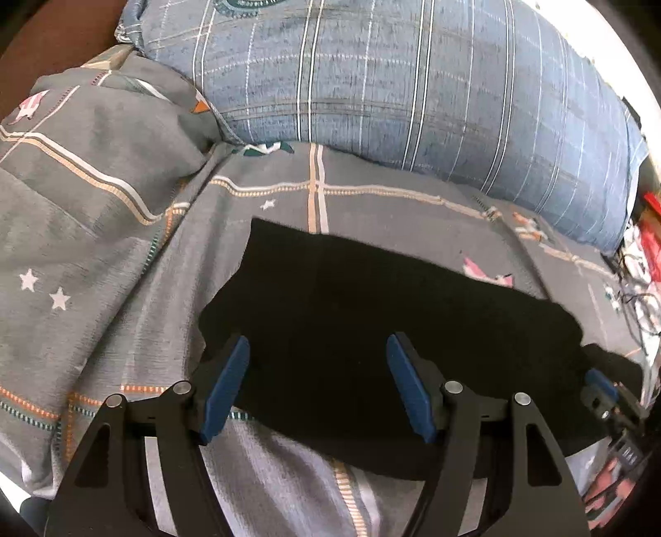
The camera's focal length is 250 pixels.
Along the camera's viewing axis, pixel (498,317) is 0.169m out.
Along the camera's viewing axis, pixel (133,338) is 0.139m out.
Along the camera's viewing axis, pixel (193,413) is 0.063m out.
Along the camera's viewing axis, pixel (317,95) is 0.282m out.
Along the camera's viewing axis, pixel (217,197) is 0.229m out.
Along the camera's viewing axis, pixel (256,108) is 0.294m out.
